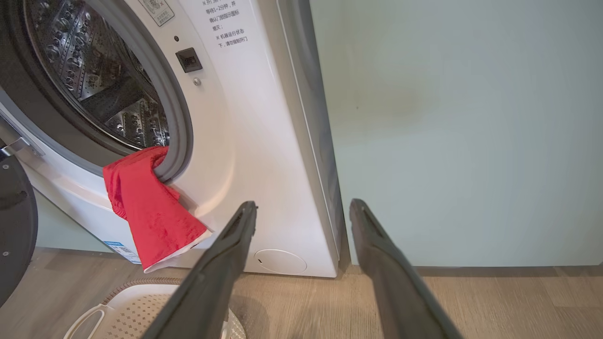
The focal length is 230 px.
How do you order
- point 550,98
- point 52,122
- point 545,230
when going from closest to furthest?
point 550,98 < point 545,230 < point 52,122

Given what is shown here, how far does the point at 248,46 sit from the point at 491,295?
59.4 centimetres

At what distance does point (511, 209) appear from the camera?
0.292 meters

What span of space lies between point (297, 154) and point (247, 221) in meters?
0.197

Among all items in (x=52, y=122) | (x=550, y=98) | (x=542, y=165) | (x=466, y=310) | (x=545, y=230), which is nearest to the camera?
(x=550, y=98)

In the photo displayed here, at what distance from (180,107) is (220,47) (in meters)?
0.113

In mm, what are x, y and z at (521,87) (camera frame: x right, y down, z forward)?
(197, -76, 196)

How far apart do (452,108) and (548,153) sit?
127 mm

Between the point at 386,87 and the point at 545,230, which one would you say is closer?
the point at 386,87

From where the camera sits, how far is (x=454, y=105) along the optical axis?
8.49 inches

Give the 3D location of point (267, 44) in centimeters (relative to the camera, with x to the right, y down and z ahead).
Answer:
(-3.0, -11.4, 20.2)

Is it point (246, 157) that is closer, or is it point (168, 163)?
point (246, 157)

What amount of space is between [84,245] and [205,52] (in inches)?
28.89

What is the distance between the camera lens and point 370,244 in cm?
7.4

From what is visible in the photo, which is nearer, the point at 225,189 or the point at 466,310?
the point at 225,189

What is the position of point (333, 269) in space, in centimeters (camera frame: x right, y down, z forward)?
(6.6, 20.1, 47.0)

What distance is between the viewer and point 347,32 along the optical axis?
7.44 inches

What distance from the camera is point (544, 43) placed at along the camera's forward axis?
0.560 ft

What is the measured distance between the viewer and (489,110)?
0.214m

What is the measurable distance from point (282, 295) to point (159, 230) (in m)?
0.303

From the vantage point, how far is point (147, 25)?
8.75 inches

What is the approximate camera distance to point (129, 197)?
38.2 cm

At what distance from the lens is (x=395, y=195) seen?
0.305 m
